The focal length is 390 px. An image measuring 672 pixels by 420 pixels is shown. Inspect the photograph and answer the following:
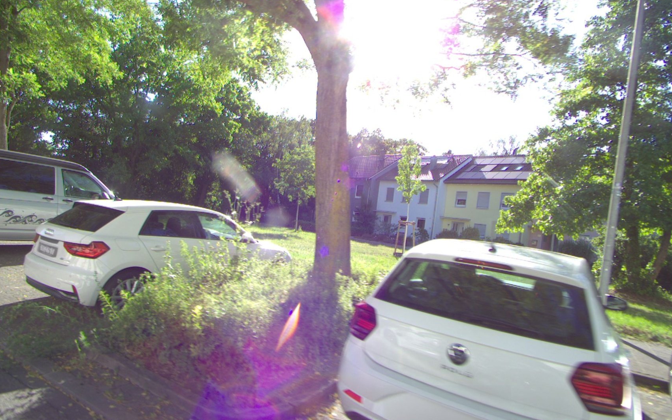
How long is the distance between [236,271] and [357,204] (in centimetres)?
3843

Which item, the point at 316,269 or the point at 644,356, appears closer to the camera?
the point at 316,269

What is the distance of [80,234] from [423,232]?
3369 centimetres

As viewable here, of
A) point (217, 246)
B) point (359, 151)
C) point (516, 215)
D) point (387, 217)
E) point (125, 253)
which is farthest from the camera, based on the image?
point (359, 151)

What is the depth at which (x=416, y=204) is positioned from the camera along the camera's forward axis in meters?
38.8

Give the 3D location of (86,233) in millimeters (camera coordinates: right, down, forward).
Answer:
(-2806, 251, 4288)

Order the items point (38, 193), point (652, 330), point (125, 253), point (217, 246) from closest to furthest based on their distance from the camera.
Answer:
1. point (125, 253)
2. point (217, 246)
3. point (652, 330)
4. point (38, 193)

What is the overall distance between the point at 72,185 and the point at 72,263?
7.05 m

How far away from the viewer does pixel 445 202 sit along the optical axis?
3788 centimetres

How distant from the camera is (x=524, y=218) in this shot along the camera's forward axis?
15418mm

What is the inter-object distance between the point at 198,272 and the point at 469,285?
11.5ft

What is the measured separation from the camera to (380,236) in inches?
1405

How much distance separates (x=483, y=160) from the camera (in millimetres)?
39762

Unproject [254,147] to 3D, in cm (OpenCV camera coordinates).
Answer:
(-875, -643, 4175)

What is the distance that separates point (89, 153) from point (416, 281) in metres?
43.1

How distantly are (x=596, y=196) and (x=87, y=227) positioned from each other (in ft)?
48.2

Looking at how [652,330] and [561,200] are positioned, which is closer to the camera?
[652,330]

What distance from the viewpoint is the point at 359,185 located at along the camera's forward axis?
42.9 meters

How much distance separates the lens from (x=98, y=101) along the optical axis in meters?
27.6

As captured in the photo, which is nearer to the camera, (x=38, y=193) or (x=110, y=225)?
(x=110, y=225)

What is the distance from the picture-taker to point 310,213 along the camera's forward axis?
48.1 meters

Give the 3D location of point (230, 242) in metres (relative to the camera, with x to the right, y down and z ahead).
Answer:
(-1.31, 0.39, 4.78)

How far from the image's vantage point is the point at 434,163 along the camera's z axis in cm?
4023
